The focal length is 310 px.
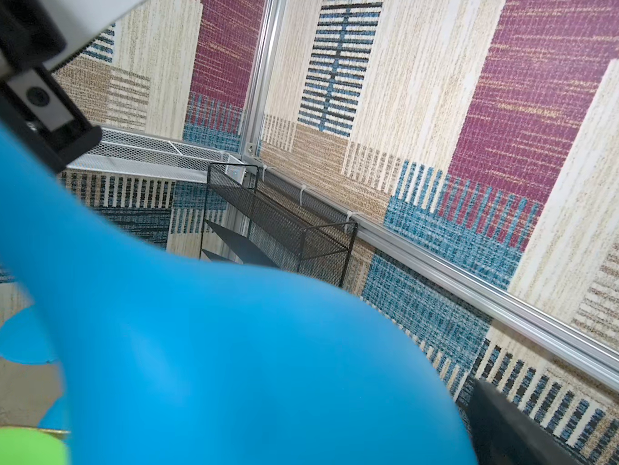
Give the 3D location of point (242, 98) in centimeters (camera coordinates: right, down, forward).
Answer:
(-16.1, -30.5, 75.7)

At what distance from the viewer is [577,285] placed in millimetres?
348

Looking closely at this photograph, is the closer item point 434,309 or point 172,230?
point 434,309

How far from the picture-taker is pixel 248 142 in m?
0.789

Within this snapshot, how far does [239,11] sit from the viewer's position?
2.223 feet

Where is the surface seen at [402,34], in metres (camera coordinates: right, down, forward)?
(0.152, -0.300, 0.485)

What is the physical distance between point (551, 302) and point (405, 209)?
23.2 cm

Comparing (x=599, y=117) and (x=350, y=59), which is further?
(x=350, y=59)

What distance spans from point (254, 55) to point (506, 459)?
0.815 m

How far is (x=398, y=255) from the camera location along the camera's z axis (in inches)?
18.20

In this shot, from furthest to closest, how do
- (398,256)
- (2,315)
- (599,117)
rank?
1. (2,315)
2. (398,256)
3. (599,117)

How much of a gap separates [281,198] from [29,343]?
50.9 centimetres

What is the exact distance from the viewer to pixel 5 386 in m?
0.539

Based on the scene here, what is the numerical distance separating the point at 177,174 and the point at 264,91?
286 millimetres

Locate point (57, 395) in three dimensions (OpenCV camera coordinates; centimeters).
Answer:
(-41.6, 25.3, 54.4)

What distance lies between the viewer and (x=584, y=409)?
0.353 meters

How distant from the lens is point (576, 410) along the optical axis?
358 mm

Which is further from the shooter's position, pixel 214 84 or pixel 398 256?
pixel 214 84

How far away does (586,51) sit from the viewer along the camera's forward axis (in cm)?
32.3

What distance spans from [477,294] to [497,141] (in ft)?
0.637

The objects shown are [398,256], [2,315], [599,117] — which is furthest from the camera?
[2,315]

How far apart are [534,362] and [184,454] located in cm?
48.4

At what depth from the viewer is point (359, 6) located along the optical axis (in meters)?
0.545
